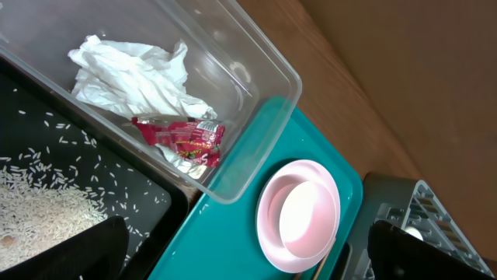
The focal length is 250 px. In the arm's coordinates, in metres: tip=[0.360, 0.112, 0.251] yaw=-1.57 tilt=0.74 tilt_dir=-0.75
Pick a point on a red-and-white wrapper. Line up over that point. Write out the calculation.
Red-and-white wrapper: at (183, 140)
Where the gripper would land: (139, 176)
Gap right in the picture ≈ 0.040 m
Gap up in the picture ≈ 0.045 m
Picture right, in the arm's axes = (cos(yaw), sin(yaw)) = (cos(-1.57), sin(-1.57)) = (0.001, -1.000)
Picture up, in the arm's axes = (-sin(yaw), cos(yaw)) = (1.000, 0.001)
Move = gap right · picture right + gap up · picture up = 0.040 · (0.001, -1.000) + 0.045 · (1.000, 0.001) = (0.045, -0.040) m
Goal = tip + move = (0.360, 0.112) + (0.045, -0.040) = (0.405, 0.072) m
Length of the move = √(0.045² + (-0.040)²) = 0.060 m
Lined up already (within 0.02 m)? 0.060 ≥ 0.02, so no
